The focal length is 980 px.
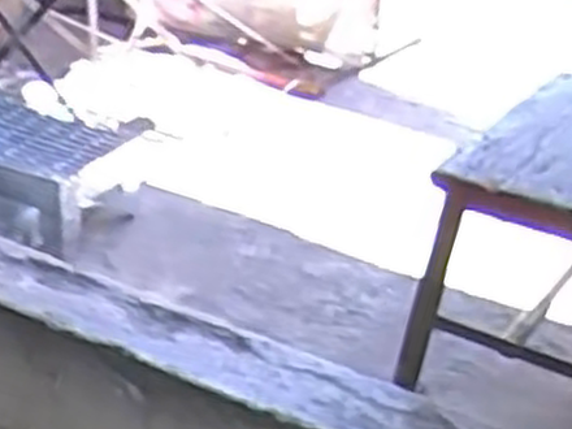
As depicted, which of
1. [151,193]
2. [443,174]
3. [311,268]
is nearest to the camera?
[443,174]

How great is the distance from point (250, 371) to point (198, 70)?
1.295m

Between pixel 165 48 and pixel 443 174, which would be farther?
pixel 165 48

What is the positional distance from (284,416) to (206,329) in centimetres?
21.9

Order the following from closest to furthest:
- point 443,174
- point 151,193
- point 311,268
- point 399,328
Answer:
point 443,174, point 399,328, point 311,268, point 151,193

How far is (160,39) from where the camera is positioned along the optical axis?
7.905ft

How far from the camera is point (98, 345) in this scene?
1378 mm

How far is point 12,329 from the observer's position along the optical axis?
1.462 metres

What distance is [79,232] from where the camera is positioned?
72.45 inches

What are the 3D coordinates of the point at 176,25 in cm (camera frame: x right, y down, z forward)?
(-28.3, -48.9, 256.9)

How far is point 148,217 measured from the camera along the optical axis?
1.855 metres

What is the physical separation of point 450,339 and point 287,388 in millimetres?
303

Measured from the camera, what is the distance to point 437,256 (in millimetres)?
1276

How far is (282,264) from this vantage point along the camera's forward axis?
5.648 feet

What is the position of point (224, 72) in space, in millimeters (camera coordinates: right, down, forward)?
(-153, -355, 2470)

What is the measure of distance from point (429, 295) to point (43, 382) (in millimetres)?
590

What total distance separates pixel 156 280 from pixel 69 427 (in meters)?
0.320

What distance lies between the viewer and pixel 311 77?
2398 mm

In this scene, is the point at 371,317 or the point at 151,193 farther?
the point at 151,193

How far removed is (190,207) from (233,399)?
0.651 m

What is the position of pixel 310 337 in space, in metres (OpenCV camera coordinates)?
(0.039, 0.198, 1.579)

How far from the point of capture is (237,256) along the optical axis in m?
1.785

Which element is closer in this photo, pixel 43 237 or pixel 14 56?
pixel 43 237
